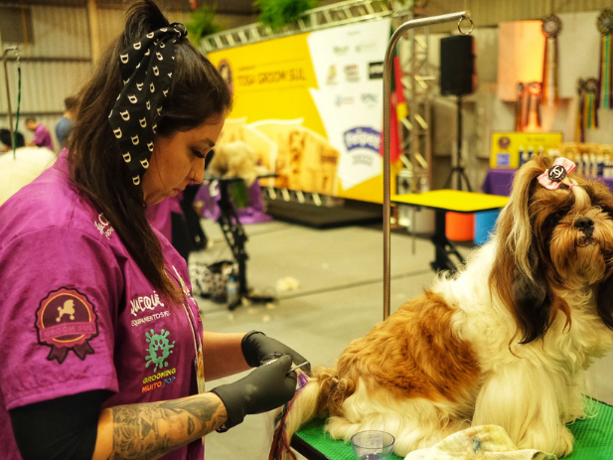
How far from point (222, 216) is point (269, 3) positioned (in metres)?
5.75

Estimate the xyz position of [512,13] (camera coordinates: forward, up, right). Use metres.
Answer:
(9.80, 3.62, 3.44)

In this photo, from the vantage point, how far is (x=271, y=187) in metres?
11.2

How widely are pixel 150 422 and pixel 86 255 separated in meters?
0.32

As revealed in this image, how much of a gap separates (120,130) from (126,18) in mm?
263

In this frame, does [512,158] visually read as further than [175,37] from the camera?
Yes

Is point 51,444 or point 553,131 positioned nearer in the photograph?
point 51,444

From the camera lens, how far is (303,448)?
5.87 ft

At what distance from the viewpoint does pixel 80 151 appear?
113 cm

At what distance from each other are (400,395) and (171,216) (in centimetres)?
350

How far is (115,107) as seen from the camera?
1.06m

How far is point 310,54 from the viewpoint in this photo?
9.60m

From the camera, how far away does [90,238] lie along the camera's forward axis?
1.02 m

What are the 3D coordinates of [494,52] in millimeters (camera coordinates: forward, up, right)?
(9077, 2748, 2902)

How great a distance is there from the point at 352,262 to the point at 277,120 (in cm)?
422

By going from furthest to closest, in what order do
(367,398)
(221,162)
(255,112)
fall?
(255,112)
(221,162)
(367,398)

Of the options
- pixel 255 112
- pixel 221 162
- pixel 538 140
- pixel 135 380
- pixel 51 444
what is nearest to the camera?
pixel 51 444

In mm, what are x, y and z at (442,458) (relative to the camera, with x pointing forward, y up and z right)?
(1532, -594, 354)

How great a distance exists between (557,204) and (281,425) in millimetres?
982

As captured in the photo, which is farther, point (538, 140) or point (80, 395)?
point (538, 140)

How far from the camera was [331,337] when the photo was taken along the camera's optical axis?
4816 mm

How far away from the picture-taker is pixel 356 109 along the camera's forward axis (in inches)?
344

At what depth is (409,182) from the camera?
8314 mm
